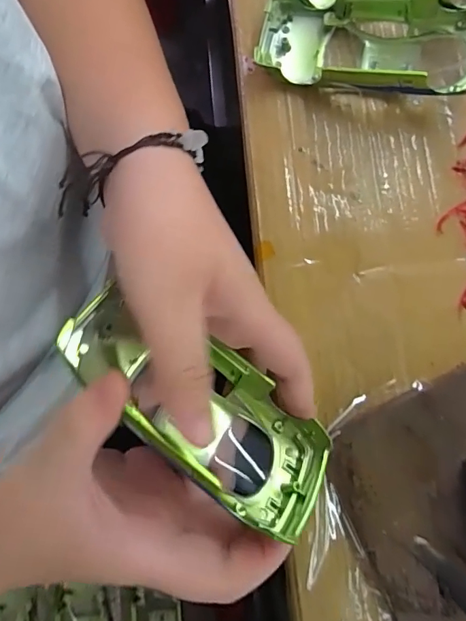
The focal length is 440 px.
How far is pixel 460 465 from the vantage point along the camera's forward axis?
0.247m

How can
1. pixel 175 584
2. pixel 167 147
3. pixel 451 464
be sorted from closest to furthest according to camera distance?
pixel 167 147, pixel 175 584, pixel 451 464

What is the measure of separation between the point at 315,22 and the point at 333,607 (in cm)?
31.9

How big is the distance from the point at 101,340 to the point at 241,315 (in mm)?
71

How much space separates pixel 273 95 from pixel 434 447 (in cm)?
20.9

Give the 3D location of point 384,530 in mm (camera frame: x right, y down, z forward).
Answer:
(71, 99, 248)

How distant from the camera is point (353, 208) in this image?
0.823ft

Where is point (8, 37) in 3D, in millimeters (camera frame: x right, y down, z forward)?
(-110, -134, 182)

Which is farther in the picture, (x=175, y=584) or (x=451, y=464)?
(x=451, y=464)

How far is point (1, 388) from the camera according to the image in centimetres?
26.4

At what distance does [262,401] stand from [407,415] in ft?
0.244

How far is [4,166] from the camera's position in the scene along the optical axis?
0.209m

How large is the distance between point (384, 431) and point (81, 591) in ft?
1.514

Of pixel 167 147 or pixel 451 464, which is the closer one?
pixel 167 147

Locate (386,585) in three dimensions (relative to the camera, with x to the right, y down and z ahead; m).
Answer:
(0.071, 0.123, 0.250)

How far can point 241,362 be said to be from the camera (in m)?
0.221

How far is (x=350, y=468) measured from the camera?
9.74 inches

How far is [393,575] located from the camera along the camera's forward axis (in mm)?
248

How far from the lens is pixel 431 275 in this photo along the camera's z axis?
0.256 metres

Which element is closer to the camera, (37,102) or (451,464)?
(37,102)

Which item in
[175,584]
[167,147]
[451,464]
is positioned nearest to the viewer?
[167,147]

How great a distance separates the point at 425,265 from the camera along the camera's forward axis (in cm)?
25.6

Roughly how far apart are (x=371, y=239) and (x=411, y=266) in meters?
0.026
